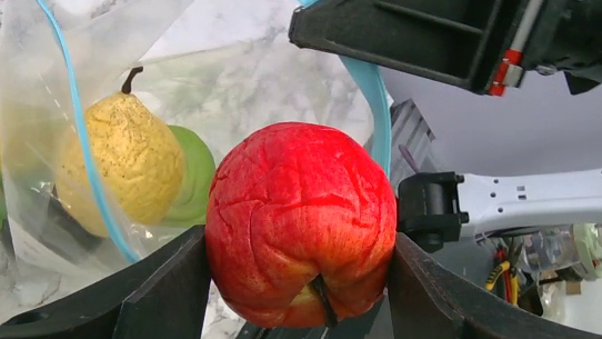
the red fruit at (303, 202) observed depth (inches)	4.5
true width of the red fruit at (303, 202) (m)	0.056
